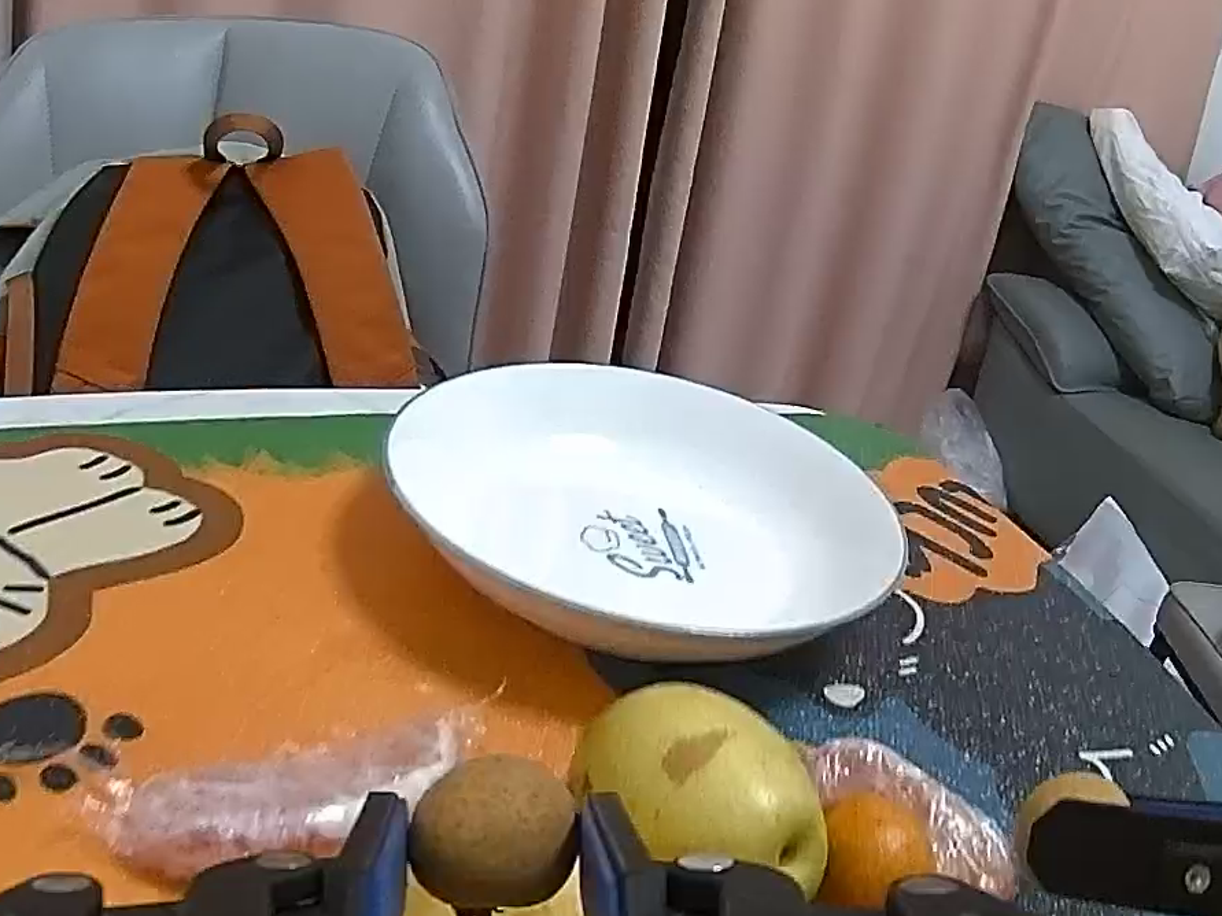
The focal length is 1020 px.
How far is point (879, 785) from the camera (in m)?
0.282
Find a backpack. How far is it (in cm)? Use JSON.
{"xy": [209, 279], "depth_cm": 68.2}
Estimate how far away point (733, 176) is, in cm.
157.0
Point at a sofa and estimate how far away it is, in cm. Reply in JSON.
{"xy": [1128, 320], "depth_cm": 168.4}
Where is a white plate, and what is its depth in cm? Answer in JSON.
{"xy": [510, 471], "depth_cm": 42.3}
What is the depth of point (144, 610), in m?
0.340
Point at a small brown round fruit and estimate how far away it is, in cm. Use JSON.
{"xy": [493, 837], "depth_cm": 13.4}
